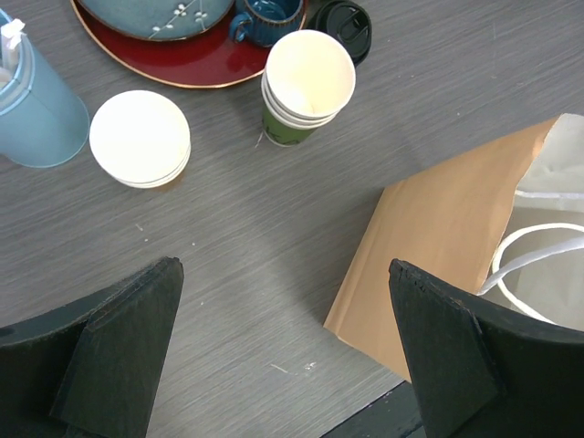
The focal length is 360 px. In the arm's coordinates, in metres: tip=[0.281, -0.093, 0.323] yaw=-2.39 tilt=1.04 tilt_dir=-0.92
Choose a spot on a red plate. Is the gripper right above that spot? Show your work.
Red plate: pixel (203, 61)
Where the gripper would land: (243, 273)
Gap right in the image ≈ -0.058 m
Gap up in the image ≈ 0.272 m
Image right, in the arm's axes = (cos(yaw), sin(yaw)) = (cos(-2.39), sin(-2.39)) = (-0.731, -0.683)
Image up, in the arm's axes = (-sin(yaw), cos(yaw)) = (0.683, -0.731)
Move = gap right × image right + gap up × image up = -0.058 × (-0.731, -0.683) + 0.272 × (0.683, -0.731) = (0.228, -0.159) m
Target = tip + move = (0.281, -0.093) + (0.228, -0.159) = (0.509, -0.252) m
Distance to move = √(0.228² + (-0.159)²) = 0.278 m
Lined up (within 0.02 m)? 0.278 ≥ 0.02, so no
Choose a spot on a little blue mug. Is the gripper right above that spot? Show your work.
Little blue mug: pixel (262, 22)
Where the gripper would land: (243, 273)
Gap right in the image ≈ 0.013 m
Gap up in the image ≈ 0.298 m
Image right, in the arm's axes = (cos(yaw), sin(yaw)) = (cos(-2.39), sin(-2.39)) = (-0.731, -0.683)
Image up, in the arm's axes = (-sin(yaw), cos(yaw)) = (0.683, -0.731)
Move = gap right × image right + gap up × image up = 0.013 × (-0.731, -0.683) + 0.298 × (0.683, -0.731) = (0.194, -0.227) m
Target = tip + move = (0.281, -0.093) + (0.194, -0.227) = (0.475, -0.320) m
Distance to move = √(0.194² + (-0.227)²) = 0.299 m
Lined up (within 0.02 m)? 0.299 ≥ 0.02, so no
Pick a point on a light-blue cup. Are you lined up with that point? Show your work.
Light-blue cup: pixel (43, 118)
Where the gripper would land: (243, 273)
Gap right in the image ≈ -0.199 m
Gap up in the image ≈ 0.145 m
Image right, in the arm's axes = (cos(yaw), sin(yaw)) = (cos(-2.39), sin(-2.39)) = (-0.731, -0.683)
Image up, in the arm's axes = (-sin(yaw), cos(yaw)) = (0.683, -0.731)
Move = gap right × image right + gap up × image up = -0.199 × (-0.731, -0.683) + 0.145 × (0.683, -0.731) = (0.245, 0.030) m
Target = tip + move = (0.281, -0.093) + (0.245, 0.030) = (0.526, -0.063) m
Distance to move = √(0.245² + 0.030²) = 0.247 m
Lined up (within 0.02 m)? 0.247 ≥ 0.02, so no
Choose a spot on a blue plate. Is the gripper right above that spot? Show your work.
Blue plate: pixel (152, 20)
Where the gripper would land: (243, 273)
Gap right in the image ≈ -0.121 m
Gap up in the image ≈ 0.313 m
Image right, in the arm's axes = (cos(yaw), sin(yaw)) = (cos(-2.39), sin(-2.39)) = (-0.731, -0.683)
Image up, in the arm's axes = (-sin(yaw), cos(yaw)) = (0.683, -0.731)
Move = gap right × image right + gap up × image up = -0.121 × (-0.731, -0.683) + 0.313 × (0.683, -0.731) = (0.302, -0.146) m
Target = tip + move = (0.281, -0.093) + (0.302, -0.146) = (0.583, -0.239) m
Distance to move = √(0.302² + (-0.146)²) = 0.335 m
Lined up (within 0.02 m)? 0.335 ≥ 0.02, so no
